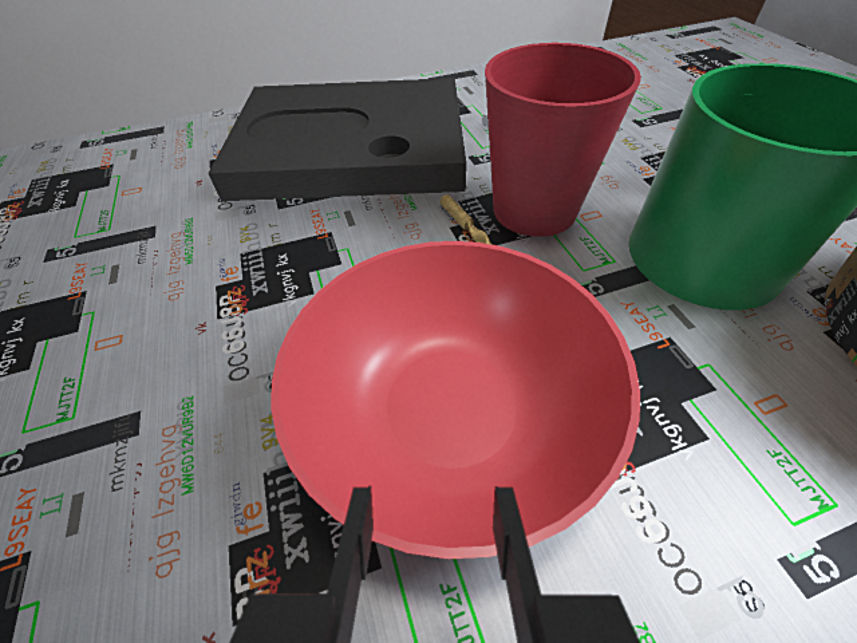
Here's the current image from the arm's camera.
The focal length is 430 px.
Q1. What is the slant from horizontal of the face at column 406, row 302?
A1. approx. 51 degrees

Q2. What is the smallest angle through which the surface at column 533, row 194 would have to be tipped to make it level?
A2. approx. 82 degrees

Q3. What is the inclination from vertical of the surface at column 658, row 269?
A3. approx. 0 degrees

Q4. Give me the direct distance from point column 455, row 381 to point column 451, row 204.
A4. approx. 14cm

